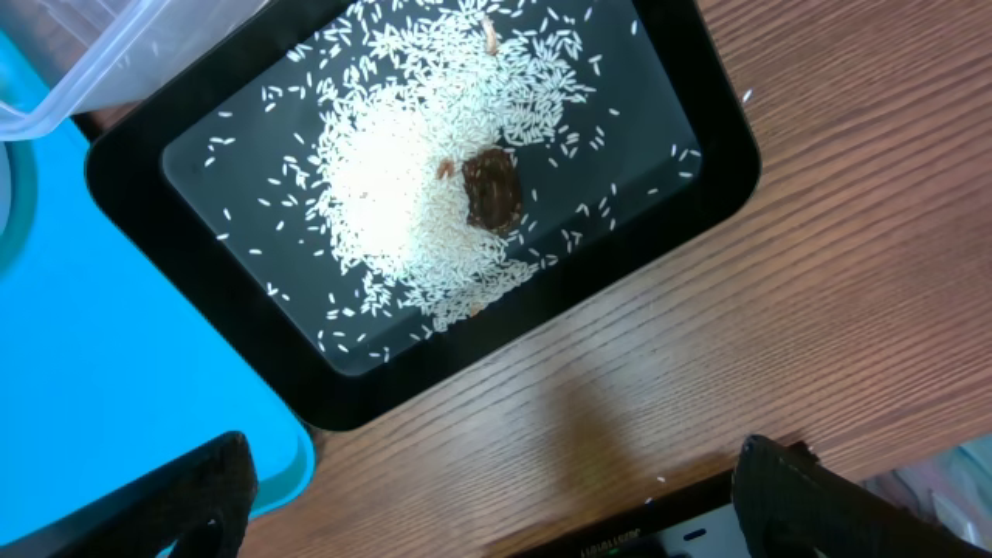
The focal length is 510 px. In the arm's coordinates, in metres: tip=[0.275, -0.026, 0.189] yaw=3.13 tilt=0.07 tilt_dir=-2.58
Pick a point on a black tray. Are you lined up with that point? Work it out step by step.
Black tray: at (155, 185)
Going straight down, the gripper lands at: (472, 213)
Offset right in the image: about -0.163 m
Offset up in the image: about 0.014 m
Image right, in the arm's axes = (cos(yaw), sin(yaw)) = (cos(3.13), sin(3.13)) = (-1.000, 0.012)
Image up, in the arm's axes = (-sin(yaw), cos(yaw)) = (-0.012, -1.000)
Move = offset right * image right + offset up * image up = -0.163 * (-1.000, 0.012) + 0.014 * (-0.012, -1.000) = (0.163, -0.016) m
Target = tip + move = (0.275, -0.026) + (0.163, -0.016) = (0.438, -0.042) m
Distance to move = sqrt(0.163^2 + (-0.016)^2) = 0.164 m
Lined up (within 0.02 m)? 0.164 >= 0.02, so no
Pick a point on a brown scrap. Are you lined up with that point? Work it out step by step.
Brown scrap: at (492, 189)
Going straight down, the gripper lands at: (472, 213)
Offset right in the image: about 0.010 m
Offset up in the image: about 0.013 m
Image right, in the arm's axes = (cos(yaw), sin(yaw)) = (cos(3.13), sin(3.13)) = (-1.000, 0.012)
Image up, in the arm's axes = (-sin(yaw), cos(yaw)) = (-0.012, -1.000)
Move = offset right * image right + offset up * image up = 0.010 * (-1.000, 0.012) + 0.013 * (-0.012, -1.000) = (-0.010, -0.013) m
Target = tip + move = (0.275, -0.026) + (-0.010, -0.013) = (0.265, -0.039) m
Distance to move = sqrt((-0.010)^2 + (-0.013)^2) = 0.016 m
Lined up (within 0.02 m)? 0.016 < 0.02, so yes
